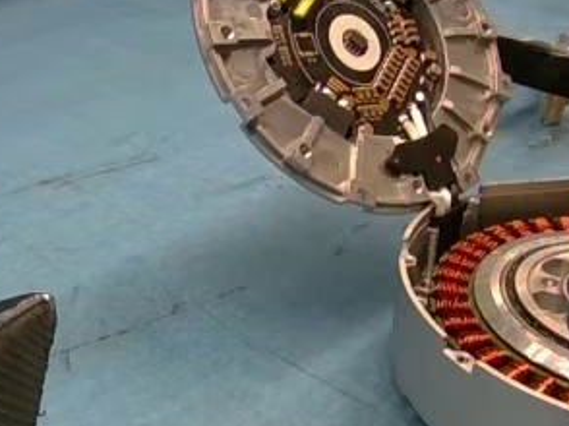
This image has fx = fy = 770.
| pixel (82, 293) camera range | 211 mm |
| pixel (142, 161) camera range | 284 mm |
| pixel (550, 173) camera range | 282 mm |
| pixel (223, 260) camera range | 227 mm |
